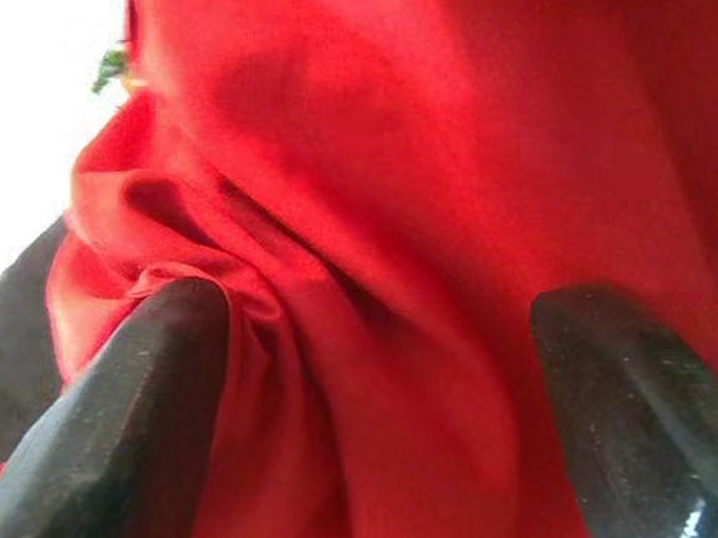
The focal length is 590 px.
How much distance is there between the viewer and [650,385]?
0.067 m

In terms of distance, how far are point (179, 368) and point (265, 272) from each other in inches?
1.41

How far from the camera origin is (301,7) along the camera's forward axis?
9.6 cm

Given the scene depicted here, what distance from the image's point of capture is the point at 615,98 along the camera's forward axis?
0.283 feet

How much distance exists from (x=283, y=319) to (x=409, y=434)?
0.097 ft

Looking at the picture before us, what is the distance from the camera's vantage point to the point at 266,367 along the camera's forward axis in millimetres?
101

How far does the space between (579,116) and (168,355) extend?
68mm

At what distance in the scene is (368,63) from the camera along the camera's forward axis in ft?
0.309

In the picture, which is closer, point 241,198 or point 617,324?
point 617,324

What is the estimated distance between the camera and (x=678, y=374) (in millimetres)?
68

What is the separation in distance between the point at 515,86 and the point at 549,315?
3.5 cm

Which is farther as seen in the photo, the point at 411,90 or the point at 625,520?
the point at 411,90

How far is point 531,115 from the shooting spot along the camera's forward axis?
0.088 metres

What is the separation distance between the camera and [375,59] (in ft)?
0.306

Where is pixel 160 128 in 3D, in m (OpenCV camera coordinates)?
(-0.040, -0.029, 0.116)

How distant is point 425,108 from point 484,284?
31mm

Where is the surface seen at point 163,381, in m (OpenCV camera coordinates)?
(-0.023, 0.013, 0.067)

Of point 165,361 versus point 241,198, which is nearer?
point 165,361

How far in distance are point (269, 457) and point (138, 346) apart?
3.6 cm

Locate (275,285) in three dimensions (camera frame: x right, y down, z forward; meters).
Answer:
(-0.015, 0.003, 0.104)

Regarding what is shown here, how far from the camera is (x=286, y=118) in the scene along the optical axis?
0.101 metres
